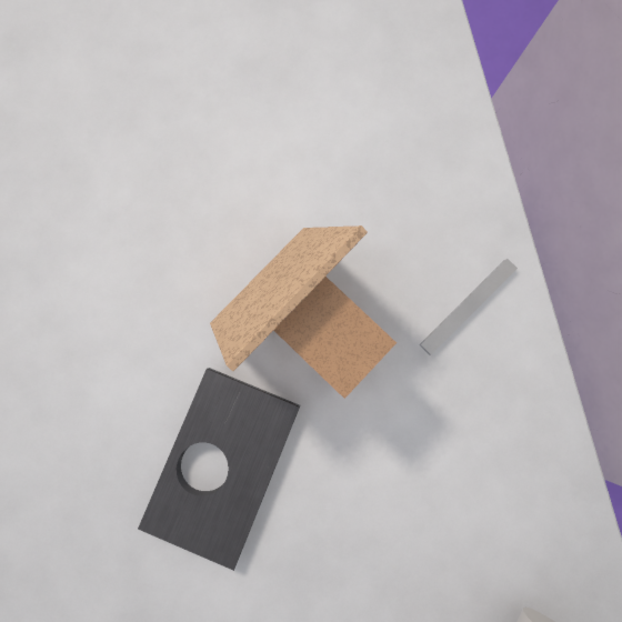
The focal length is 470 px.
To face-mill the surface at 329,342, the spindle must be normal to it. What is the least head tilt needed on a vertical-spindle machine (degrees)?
0°
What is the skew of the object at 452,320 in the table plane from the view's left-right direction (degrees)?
44°
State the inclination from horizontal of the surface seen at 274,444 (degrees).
0°
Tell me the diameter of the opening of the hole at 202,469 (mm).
34mm
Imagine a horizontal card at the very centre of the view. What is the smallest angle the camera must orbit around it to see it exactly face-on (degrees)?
6°
